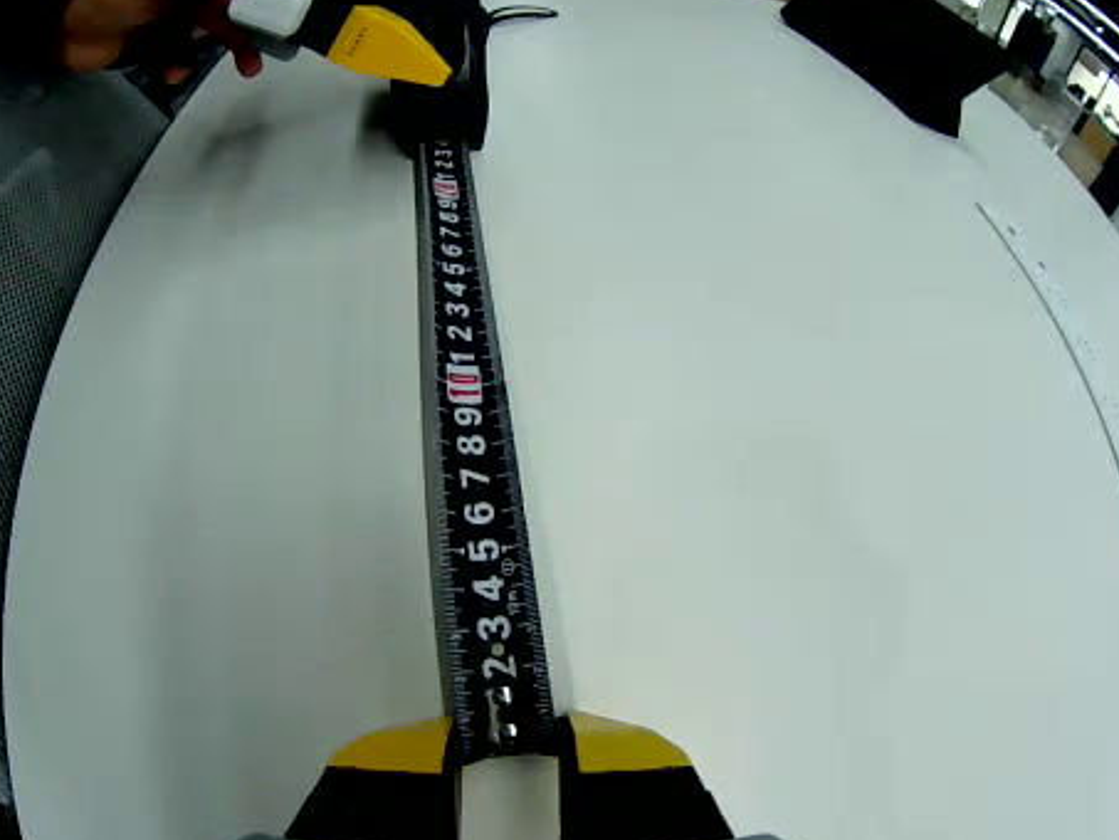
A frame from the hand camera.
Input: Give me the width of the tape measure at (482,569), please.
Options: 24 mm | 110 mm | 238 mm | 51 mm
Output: 24 mm
